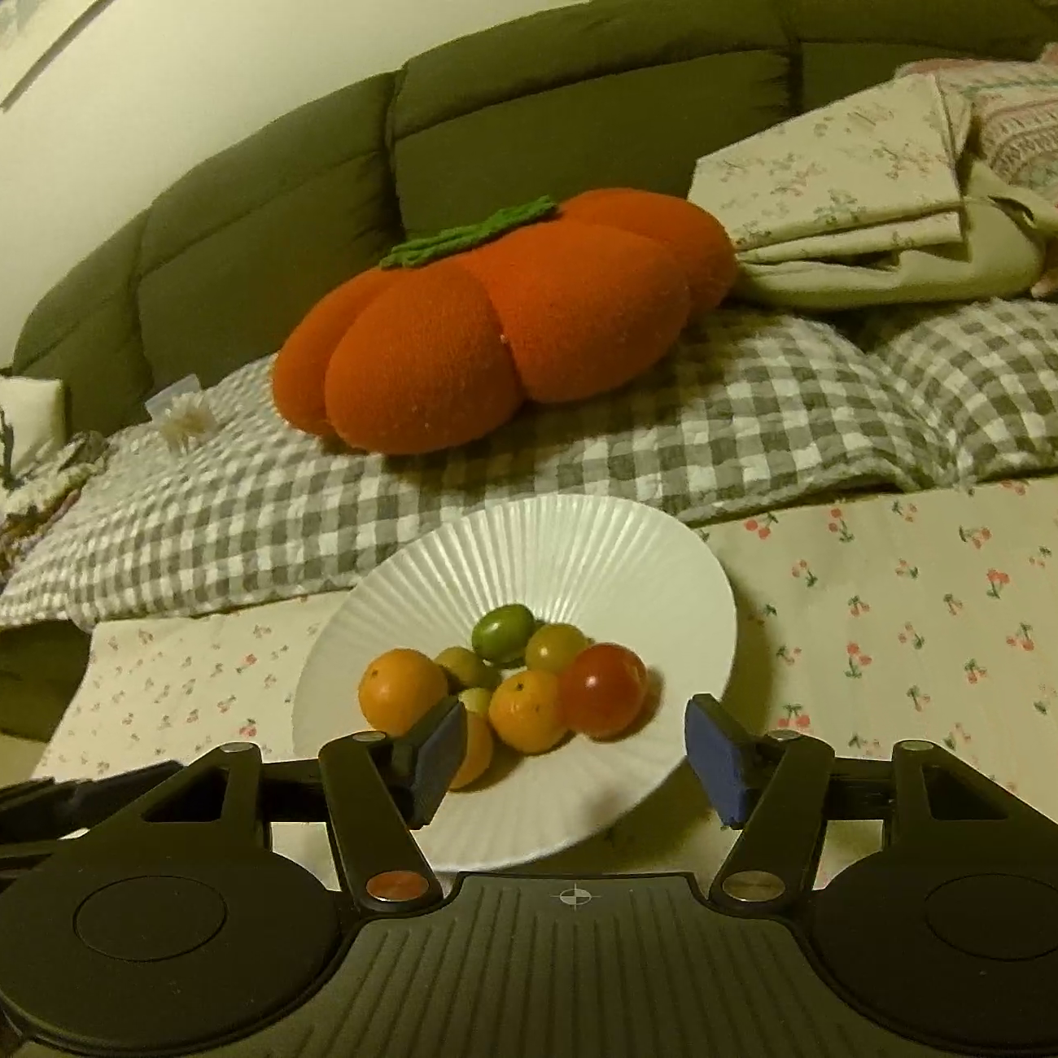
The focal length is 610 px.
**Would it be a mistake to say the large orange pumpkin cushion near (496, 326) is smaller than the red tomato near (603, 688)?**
yes

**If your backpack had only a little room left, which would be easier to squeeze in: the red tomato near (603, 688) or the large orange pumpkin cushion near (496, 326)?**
the red tomato

